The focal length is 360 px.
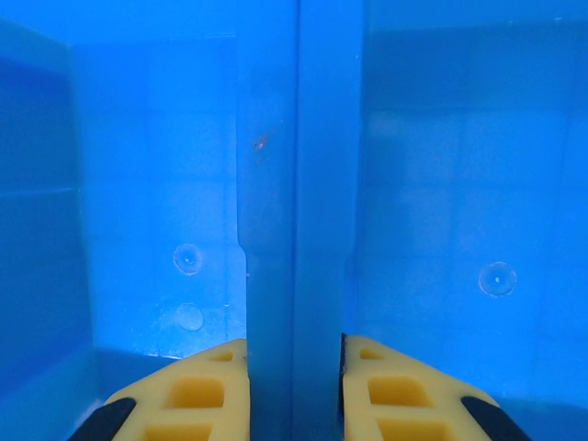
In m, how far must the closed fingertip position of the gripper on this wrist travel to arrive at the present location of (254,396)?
0.027

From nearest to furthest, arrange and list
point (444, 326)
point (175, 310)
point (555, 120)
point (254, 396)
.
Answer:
point (254, 396) < point (555, 120) < point (444, 326) < point (175, 310)

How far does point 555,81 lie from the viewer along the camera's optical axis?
0.471 feet

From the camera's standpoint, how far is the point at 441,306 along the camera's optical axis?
16.6cm

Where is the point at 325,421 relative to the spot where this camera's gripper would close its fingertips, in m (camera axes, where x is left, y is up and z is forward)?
(-0.004, 0.004, -0.037)

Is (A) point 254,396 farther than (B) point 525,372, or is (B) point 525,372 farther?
(B) point 525,372

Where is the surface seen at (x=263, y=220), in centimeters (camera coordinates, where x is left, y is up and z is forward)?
(0.6, 0.0, 8.7)

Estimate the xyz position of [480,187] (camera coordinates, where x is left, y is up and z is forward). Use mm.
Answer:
(-82, 15, 155)

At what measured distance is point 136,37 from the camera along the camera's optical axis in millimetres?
167

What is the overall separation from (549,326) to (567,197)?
0.057m

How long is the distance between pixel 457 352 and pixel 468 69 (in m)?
0.126

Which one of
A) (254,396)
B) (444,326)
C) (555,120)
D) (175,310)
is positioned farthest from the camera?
(175,310)

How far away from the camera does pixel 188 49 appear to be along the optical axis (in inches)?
6.49

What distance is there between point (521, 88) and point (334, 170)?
11.4 cm

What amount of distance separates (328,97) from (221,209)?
0.107 m

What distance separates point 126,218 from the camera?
0.607ft

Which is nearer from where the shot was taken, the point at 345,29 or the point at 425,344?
the point at 345,29

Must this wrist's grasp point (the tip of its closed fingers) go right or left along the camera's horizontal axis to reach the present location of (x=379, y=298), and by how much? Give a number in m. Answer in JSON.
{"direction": "right", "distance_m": 0.041}

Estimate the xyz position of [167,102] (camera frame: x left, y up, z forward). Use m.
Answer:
(0.058, 0.057, 0.171)

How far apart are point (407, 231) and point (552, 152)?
67mm

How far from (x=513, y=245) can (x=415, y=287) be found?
0.148 feet

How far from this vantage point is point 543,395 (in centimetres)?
16.4

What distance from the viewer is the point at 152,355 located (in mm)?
195

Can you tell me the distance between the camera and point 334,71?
0.258 feet

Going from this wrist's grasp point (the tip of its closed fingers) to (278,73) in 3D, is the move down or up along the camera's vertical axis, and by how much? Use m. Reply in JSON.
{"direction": "up", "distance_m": 0.068}

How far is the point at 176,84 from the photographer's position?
16.9 centimetres

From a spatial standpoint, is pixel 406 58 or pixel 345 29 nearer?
pixel 345 29
